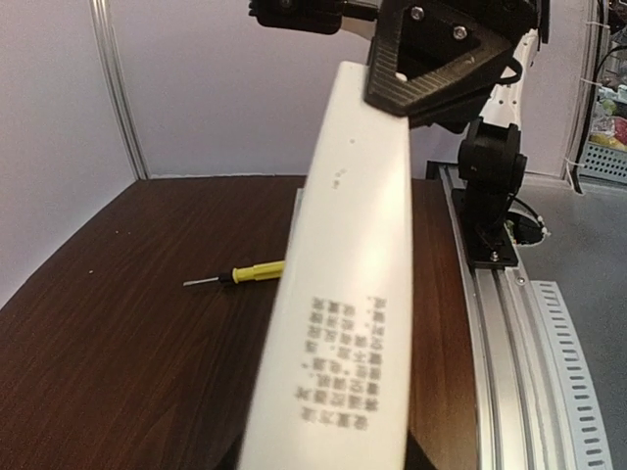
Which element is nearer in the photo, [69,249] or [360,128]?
[360,128]

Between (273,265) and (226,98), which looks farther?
(226,98)

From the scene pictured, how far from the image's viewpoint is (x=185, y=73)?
606 millimetres

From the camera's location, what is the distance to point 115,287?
40.7cm

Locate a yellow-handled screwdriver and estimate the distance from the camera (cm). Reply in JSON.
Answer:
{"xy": [250, 273], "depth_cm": 38.9}

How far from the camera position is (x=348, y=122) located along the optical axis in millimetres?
98

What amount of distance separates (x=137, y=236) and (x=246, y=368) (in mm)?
353

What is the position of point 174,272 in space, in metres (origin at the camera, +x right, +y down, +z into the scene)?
(-0.203, 0.039, 0.425)

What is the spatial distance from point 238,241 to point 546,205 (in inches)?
20.27

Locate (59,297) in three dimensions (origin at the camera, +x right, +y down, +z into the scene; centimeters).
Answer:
(-40.6, 8.1, 39.6)

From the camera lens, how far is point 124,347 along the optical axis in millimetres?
321

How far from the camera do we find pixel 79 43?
507mm

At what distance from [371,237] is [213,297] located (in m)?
0.34

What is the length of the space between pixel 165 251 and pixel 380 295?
47.3 centimetres

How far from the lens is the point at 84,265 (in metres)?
0.46

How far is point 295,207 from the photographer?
538mm

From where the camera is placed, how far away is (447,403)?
24.9cm

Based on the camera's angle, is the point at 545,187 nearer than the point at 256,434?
No
